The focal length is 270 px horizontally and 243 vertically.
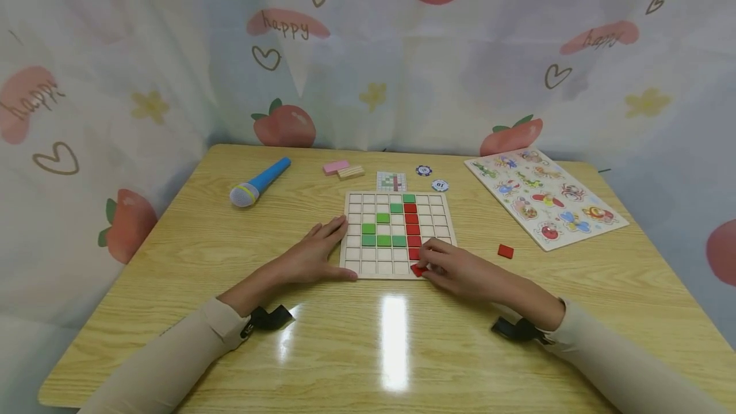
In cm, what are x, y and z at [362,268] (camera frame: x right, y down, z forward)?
(-0.7, 12.3, 47.9)

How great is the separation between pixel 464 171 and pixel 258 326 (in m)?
0.560

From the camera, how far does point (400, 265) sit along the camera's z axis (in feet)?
1.592

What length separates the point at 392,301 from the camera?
1.445ft

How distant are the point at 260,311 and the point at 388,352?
0.204 meters

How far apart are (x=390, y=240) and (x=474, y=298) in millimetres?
186

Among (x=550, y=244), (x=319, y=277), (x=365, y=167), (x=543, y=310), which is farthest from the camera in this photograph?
(x=365, y=167)

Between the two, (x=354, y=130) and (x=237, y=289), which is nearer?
(x=237, y=289)

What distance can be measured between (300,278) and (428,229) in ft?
0.872

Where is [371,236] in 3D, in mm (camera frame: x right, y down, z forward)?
(10, 65, 524)

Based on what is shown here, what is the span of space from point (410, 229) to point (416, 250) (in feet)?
0.168

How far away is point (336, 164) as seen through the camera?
0.655m

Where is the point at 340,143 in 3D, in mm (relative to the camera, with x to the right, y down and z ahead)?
(-66, -182, 691)

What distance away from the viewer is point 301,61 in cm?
54.8

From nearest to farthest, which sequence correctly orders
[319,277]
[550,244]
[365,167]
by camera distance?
1. [319,277]
2. [550,244]
3. [365,167]

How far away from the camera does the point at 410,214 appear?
22.03 inches

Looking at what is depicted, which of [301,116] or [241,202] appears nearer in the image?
[241,202]

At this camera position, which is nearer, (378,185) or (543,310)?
(543,310)

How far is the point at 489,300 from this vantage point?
0.383 meters

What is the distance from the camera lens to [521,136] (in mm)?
680

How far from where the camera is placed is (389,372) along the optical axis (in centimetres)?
37.8

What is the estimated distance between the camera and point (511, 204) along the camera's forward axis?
1.923ft

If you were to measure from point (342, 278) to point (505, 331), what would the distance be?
0.265m
